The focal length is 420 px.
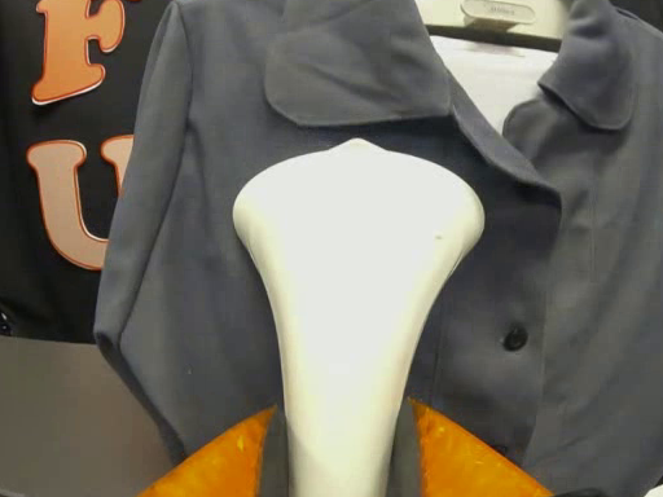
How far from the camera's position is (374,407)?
0.126 meters

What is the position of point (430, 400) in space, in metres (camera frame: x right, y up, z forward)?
(0.062, -0.111, 0.248)

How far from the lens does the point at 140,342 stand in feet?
0.674

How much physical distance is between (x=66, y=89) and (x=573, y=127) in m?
1.088

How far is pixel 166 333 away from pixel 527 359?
0.713ft

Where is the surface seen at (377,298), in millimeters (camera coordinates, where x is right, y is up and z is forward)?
(15, -19, 139)

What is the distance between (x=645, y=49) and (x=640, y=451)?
0.392m

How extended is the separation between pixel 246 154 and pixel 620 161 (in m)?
0.244

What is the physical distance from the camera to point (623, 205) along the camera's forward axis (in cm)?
24.0

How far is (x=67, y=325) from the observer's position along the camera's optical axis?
105.1cm

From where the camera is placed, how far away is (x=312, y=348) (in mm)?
135

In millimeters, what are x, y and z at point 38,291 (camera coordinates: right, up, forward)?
(-862, -153, 1027)

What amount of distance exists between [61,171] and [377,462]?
1089mm

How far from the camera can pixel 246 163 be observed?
8.73 inches

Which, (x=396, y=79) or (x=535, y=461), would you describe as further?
(x=535, y=461)

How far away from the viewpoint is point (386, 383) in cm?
13.1

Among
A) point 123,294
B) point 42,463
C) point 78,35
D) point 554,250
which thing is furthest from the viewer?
point 78,35

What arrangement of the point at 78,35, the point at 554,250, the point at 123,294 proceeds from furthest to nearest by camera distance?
the point at 78,35, the point at 554,250, the point at 123,294

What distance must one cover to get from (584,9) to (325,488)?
1.126 feet

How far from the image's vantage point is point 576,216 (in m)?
0.238

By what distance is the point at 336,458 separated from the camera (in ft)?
0.386

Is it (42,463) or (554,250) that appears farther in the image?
(42,463)
